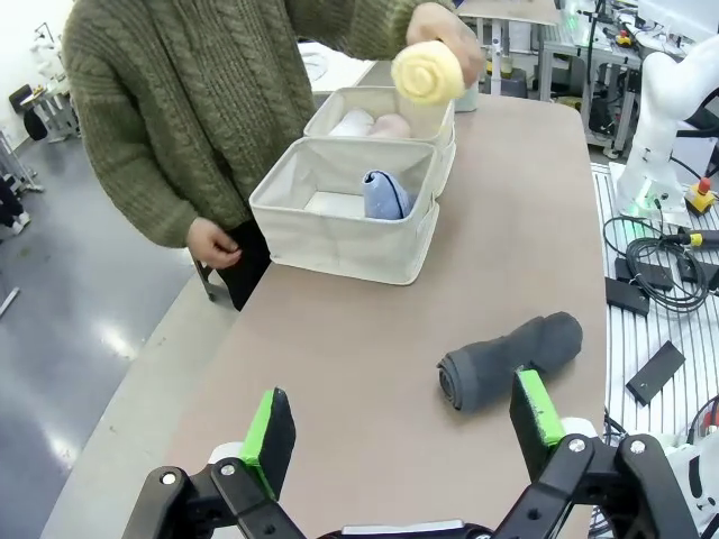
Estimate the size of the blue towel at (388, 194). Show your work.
Actual size ≈ 6.8 cm
Endpoints: (388, 174), (388, 219)
Apparent size = 219 − 174 = 45 px
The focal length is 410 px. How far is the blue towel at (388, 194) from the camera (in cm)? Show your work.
Depth = focal length × actual size / apparent size = 410 × 6.8 / 45 = 62.0 cm
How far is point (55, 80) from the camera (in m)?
3.411
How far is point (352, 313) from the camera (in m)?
0.644
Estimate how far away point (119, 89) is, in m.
0.535
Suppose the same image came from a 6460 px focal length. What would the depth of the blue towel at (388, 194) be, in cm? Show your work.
Depth = focal length × actual size / apparent size = 6460 × 6.8 / 45 = 976.2 cm
